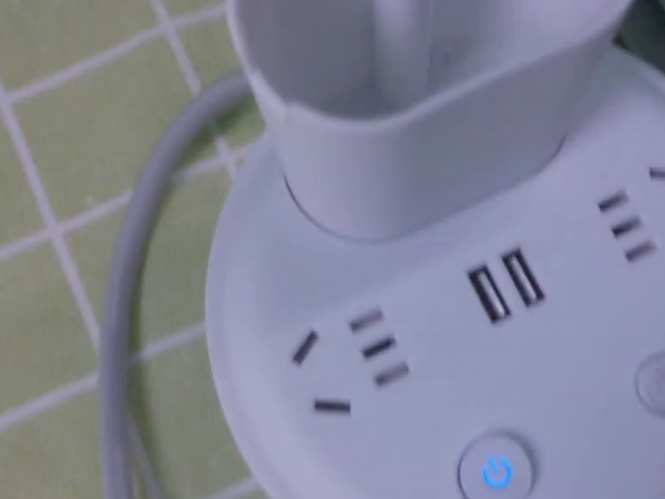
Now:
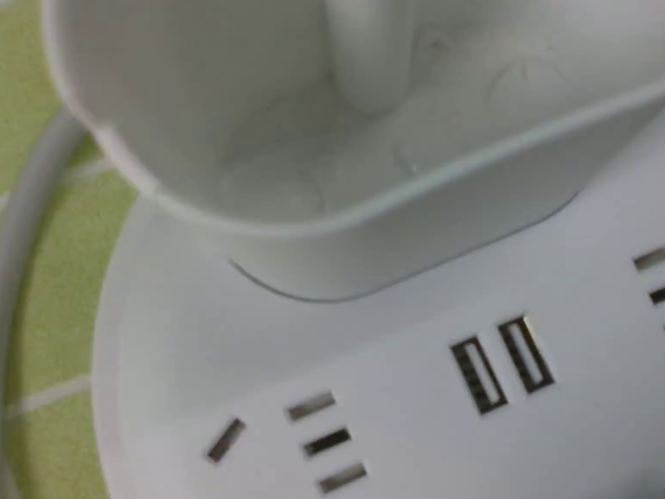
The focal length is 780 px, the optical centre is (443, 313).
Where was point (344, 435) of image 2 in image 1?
[392, 341]
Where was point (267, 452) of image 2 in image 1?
[336, 356]
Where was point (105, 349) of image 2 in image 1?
[213, 291]
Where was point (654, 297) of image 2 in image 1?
[615, 231]
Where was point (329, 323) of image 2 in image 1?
[375, 260]
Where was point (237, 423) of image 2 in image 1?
[313, 334]
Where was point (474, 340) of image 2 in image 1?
[484, 268]
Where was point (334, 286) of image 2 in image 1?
[381, 222]
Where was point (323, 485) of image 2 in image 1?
[378, 380]
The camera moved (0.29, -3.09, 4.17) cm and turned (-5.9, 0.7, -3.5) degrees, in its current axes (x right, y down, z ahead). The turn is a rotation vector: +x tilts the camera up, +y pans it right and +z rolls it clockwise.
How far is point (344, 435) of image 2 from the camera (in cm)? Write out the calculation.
Match in image 1: (392, 341)
Lens distortion: small
With the camera's turn undone = (392, 341) rotated by (5.9, -0.7, 3.5) degrees = (383, 257)
Disparity in y = 257 - 435 = -178 px
Pixels from centre = 257 - 313 = -56 px
Depth = (focal length * move down - pixels from centre * move ahead) / disparity = (780 * (-3.09) - (-56) * 4.17) / (-178) = (-2410.2 - (-233.52)) / (-178) = -2176.68 / (-178) = 12.2 cm
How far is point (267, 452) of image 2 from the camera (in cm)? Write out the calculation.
Match in image 1: (336, 356)
Lens distortion: small
With the camera's turn undone = (336, 356) rotated by (5.9, -0.7, 3.5) degrees = (326, 269)
Disparity in y = 269 - 452 = -183 px
Pixels from centre = 269 - 313 = -44 px
Depth = (focal length * move down - pixels from centre * move ahead) / disparity = (780 * (-3.09) - (-44) * 4.17) / (-183) = (-2410.2 - (-183.48)) / (-183) = -2226.72 / (-183) = 12.2 cm
